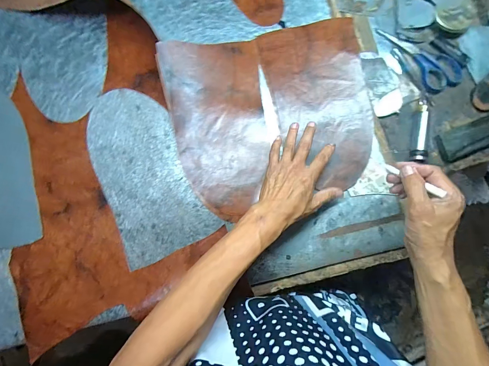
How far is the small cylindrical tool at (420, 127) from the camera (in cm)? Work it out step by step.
Edges: (420, 99), (418, 162)
Physical size across the view ≈ 11.4 cm
Apparent size = √((420 − 418)² + (162 − 99)²) = 63 px
Focal length ≈ 260 px
Distance from the camera = focal length × physical size ÷ apparent size = 260 × 11.4 ÷ 63 = 47.0 cm
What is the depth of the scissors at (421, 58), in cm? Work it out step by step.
Edges: (375, 30), (461, 83)
Physical size across the view ≈ 19.2 cm
Apparent size = √((461 − 375)² + (83 − 30)²) = 101 px
Distance from the camera = focal length × physical size ÷ apparent size = 260 × 19.2 ÷ 101 = 49.4 cm
